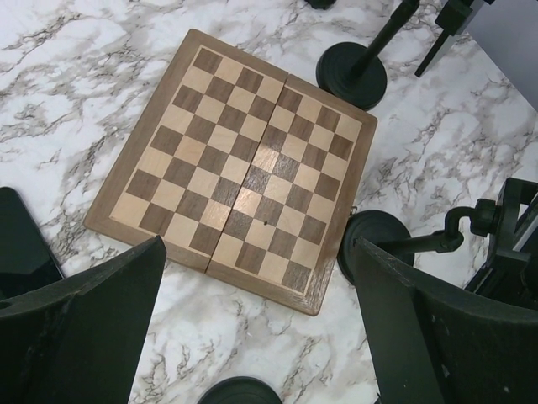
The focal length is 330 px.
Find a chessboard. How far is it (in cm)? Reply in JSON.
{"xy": [239, 164], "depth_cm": 40.8}
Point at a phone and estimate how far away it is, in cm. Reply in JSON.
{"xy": [29, 264], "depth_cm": 35.0}
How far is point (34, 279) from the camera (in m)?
0.348
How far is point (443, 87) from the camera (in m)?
0.544
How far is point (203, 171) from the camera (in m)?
0.396
